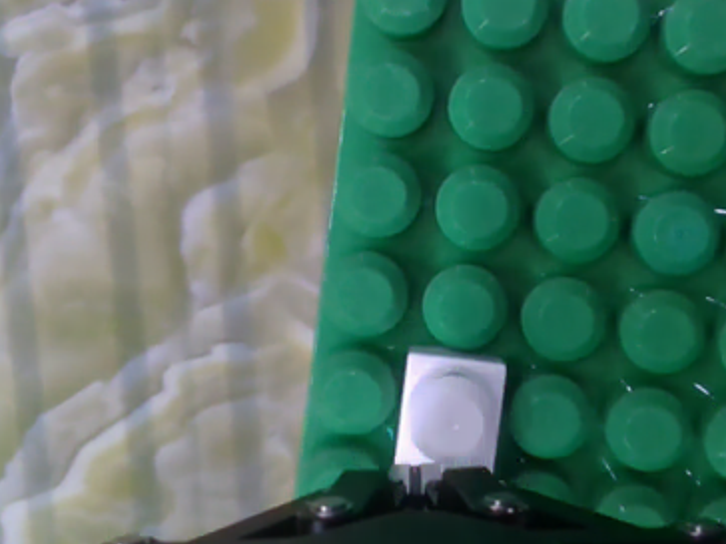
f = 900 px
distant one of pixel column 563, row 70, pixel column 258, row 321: Pixel column 258, row 321
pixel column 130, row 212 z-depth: 347 millimetres
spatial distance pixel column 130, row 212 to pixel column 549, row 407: 172 millimetres
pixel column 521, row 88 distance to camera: 269 millimetres
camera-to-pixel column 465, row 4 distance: 269 millimetres
